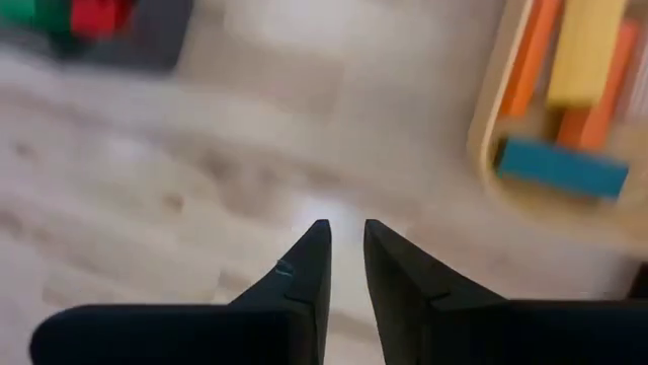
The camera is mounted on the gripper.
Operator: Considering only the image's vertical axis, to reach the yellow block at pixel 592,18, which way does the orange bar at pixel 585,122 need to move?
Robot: up
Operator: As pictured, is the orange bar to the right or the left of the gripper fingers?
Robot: right
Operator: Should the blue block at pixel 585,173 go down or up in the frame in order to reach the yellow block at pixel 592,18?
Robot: up
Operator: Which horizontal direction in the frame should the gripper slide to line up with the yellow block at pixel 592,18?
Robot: right
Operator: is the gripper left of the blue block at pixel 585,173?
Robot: yes
